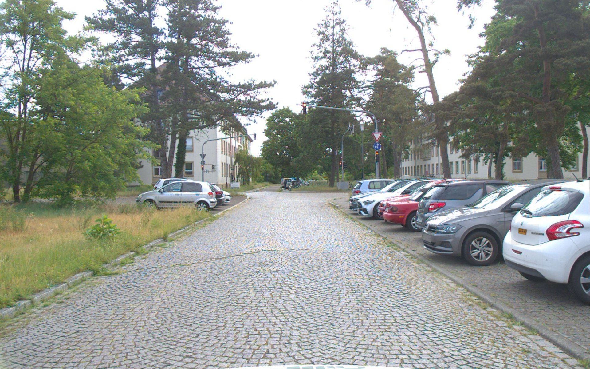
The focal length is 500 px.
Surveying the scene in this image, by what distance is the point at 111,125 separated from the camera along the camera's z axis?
21.5 m

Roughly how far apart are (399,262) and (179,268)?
4051 mm

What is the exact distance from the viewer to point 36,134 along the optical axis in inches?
889

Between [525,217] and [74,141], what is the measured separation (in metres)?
19.7

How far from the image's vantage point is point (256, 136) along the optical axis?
207ft

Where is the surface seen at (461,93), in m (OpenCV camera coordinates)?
(8.26, -4.30, 25.42)

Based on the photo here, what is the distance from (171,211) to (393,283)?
15.9 meters

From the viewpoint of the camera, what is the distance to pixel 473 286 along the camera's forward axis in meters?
7.30

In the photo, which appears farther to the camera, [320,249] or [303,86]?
[303,86]

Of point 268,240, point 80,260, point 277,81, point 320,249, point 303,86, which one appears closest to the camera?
point 80,260

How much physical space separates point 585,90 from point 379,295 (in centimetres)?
3321

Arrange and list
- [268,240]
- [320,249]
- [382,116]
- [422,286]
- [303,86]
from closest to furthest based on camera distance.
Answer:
[422,286]
[320,249]
[268,240]
[382,116]
[303,86]

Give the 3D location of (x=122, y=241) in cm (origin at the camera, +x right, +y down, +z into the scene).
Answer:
(-391, 127, 1096)

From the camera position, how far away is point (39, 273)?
7525 millimetres

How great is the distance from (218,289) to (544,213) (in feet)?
15.0

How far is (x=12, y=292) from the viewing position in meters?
6.58

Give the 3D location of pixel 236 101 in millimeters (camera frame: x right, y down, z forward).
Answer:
(-5612, -6670, 43635)

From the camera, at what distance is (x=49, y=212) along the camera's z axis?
2009cm

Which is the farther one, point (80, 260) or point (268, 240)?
point (268, 240)

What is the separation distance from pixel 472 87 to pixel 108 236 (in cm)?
1949

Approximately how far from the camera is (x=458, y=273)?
27.0ft

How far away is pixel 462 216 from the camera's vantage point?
915cm

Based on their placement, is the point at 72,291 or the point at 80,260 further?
the point at 80,260
